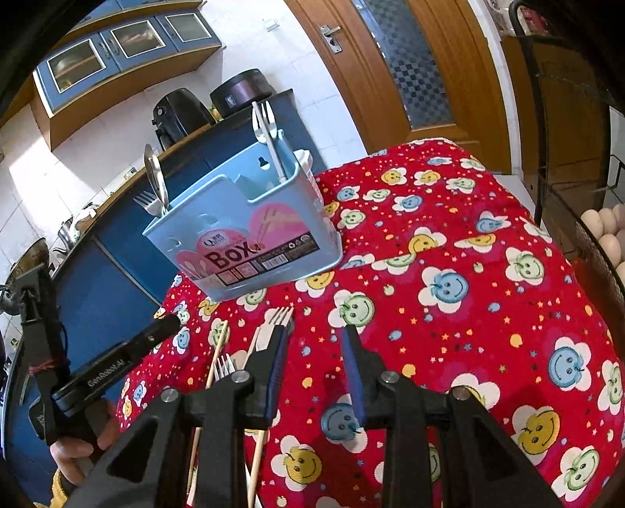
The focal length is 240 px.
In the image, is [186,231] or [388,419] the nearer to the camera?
[388,419]

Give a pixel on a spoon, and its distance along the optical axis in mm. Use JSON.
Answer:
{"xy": [154, 176], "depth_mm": 254}

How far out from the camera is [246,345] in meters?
0.22

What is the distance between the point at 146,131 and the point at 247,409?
1.44 m

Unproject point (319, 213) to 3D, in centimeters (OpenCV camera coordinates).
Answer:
(0.6, -5.7, 23.1)

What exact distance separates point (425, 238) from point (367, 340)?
0.12m

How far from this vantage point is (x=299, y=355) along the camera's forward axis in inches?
7.39

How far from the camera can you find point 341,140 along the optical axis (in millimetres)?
1274

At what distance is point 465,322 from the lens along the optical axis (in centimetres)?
13.4

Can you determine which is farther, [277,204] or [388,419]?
[277,204]

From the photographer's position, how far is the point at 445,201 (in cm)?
22.9

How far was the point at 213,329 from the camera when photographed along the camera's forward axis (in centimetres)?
24.5

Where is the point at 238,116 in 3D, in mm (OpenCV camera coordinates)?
(-322, -664, 832)

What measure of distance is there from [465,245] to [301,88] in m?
1.38

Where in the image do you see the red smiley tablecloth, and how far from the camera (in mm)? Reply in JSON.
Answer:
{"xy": [469, 274], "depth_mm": 152}

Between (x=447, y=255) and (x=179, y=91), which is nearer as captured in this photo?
(x=447, y=255)

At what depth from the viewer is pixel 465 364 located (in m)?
0.12

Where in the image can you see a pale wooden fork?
[263, 337]

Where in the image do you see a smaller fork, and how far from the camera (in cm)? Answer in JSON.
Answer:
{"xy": [224, 365], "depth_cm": 20.4}

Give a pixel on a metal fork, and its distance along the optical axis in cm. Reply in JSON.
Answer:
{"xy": [265, 125], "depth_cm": 19.9}

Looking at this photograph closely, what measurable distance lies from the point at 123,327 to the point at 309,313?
0.62 metres

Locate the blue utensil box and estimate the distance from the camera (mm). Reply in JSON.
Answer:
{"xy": [242, 238], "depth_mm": 219}

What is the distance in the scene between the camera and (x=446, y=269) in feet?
0.54
